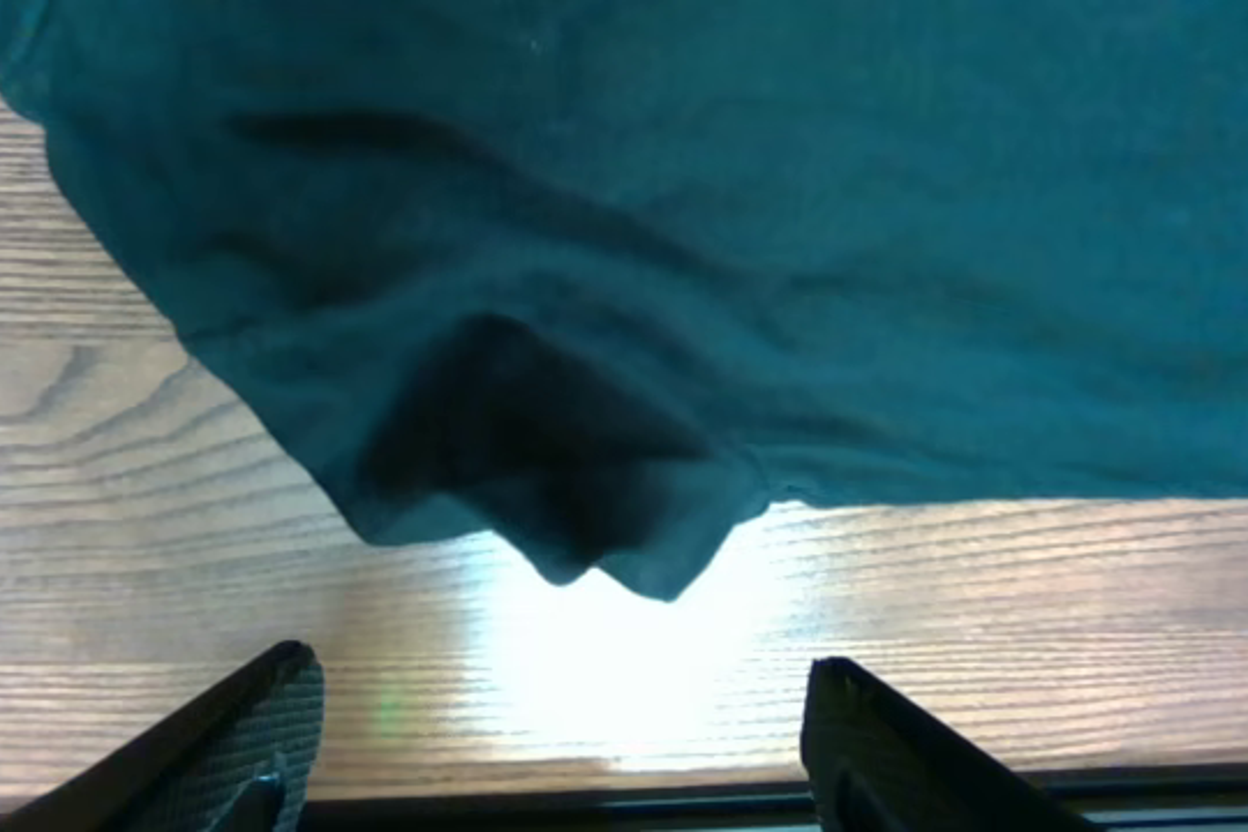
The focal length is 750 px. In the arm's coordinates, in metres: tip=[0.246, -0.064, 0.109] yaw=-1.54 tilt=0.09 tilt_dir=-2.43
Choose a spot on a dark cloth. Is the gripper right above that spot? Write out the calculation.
Dark cloth: at (620, 266)
Where the gripper would land: (542, 322)
Error right in the image ≈ 0.020 m
Error up in the image ≈ 0.014 m
Image right, in the arm's axes = (cos(yaw), sin(yaw)) = (cos(-1.54), sin(-1.54)) = (0.031, -1.000)
Image up, in the arm's axes = (-sin(yaw), cos(yaw)) = (1.000, 0.031)
Move = error right · image right + error up · image up = 0.020 · (0.031, -1.000) + 0.014 · (1.000, 0.031) = (0.015, -0.020) m
Target = tip + move = (0.246, -0.064) + (0.015, -0.020) = (0.261, -0.084) m
Length of the move = √(0.015² + (-0.020)²) = 0.025 m
Lined up (within 0.02 m)? 0.025 ≥ 0.02, so no
